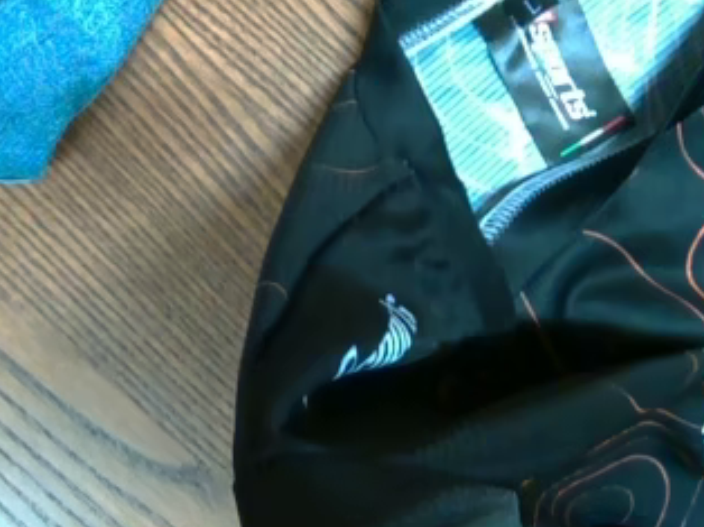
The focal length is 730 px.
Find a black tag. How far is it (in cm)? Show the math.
Location: (536, 34)
Endpoints: (508, 88), (597, 47)
Span in pixels = sqrt((597 - 508)**2 + (88 - 47)**2) = 98 px
Actual span ~ 2.8 cm
Depth = focal length * actual span / span in pixels = 730 * 2.8 / 98 = 20.9 cm
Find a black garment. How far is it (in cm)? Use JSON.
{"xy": [622, 489], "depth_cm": 22.3}
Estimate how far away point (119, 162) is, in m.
0.22
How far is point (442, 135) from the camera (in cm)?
21.4
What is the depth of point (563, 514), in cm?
22.4
